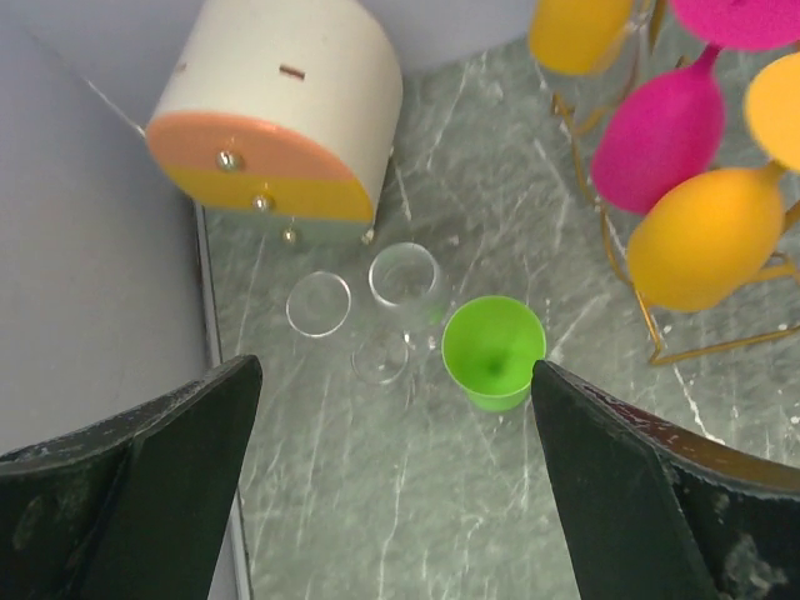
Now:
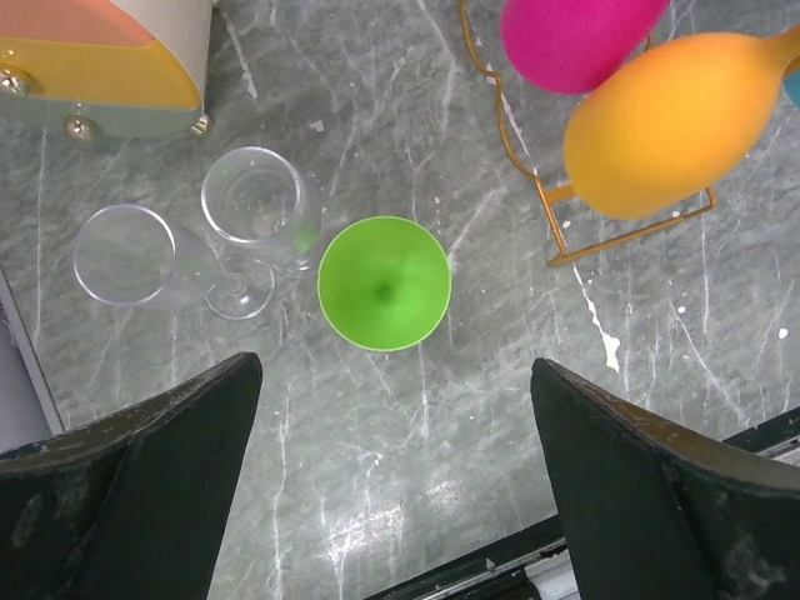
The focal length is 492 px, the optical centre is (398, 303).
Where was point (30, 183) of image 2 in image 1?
[248, 272]
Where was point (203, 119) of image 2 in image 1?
[370, 232]
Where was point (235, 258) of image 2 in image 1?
[380, 335]
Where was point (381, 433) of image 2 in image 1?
[484, 498]
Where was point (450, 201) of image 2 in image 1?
[559, 303]
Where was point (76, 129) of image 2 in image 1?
[288, 235]
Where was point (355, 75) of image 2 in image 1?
[487, 204]
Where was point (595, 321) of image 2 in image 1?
[698, 421]
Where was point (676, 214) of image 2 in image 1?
[783, 327]
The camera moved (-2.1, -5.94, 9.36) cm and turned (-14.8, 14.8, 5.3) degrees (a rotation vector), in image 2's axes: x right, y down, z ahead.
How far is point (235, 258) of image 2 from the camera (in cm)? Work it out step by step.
In image 1: (380, 335)
Lens distortion: small
With the camera's turn undone = (380, 335) rotated by (14.8, -14.8, -5.3) degrees = (244, 213)
Parallax in y = 213 - 258 = -45 px
Pixels from centre = 213 - 303 = -90 px
Depth = (focal length · move down - pixels from centre · move ahead) / parallax = (492 · (-5.94) - (-90) · 9.36) / (-45) = (-2922.48 - (-842.4)) / (-45) = -2080.08 / (-45) = 46.2 cm
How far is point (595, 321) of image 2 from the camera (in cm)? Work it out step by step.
In image 1: (698, 421)
Lens distortion: small
With the camera's turn undone = (698, 421) rotated by (14.8, -14.8, -5.3) degrees = (543, 267)
Parallax in y = 267 - 321 = -54 px
Pixels from centre = 267 - 303 = -36 px
Depth = (focal length · move down - pixels from centre · move ahead) / parallax = (492 · (-5.94) - (-36) · 9.36) / (-54) = (-2922.48 - (-336.96)) / (-54) = -2585.52 / (-54) = 47.9 cm
